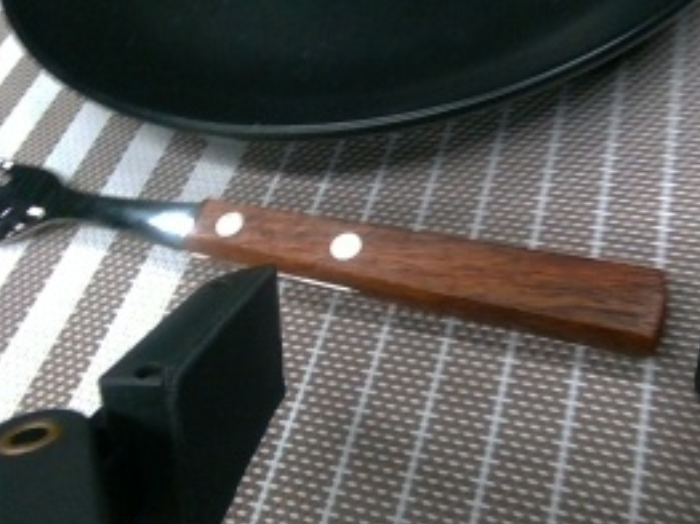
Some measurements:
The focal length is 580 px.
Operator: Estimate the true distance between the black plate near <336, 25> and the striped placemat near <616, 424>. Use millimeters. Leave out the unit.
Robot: 119
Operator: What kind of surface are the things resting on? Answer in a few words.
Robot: A striped woven mat
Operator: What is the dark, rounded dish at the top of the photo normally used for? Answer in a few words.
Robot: Holding or serving food
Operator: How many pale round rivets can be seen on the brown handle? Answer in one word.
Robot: Two
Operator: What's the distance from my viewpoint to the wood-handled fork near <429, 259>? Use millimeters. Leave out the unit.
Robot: 110
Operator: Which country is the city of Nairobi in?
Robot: Nairobi is in Kenya.
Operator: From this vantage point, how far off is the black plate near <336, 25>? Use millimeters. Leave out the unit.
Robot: 154
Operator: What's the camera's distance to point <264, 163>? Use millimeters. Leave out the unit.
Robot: 148
